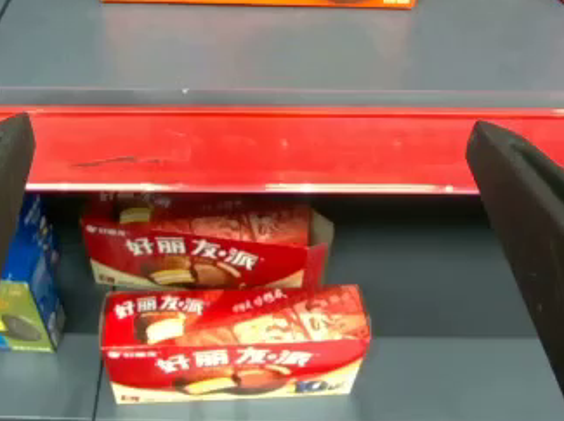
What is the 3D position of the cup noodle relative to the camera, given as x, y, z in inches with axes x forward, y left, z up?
(22.8, 0.0, -3.8)
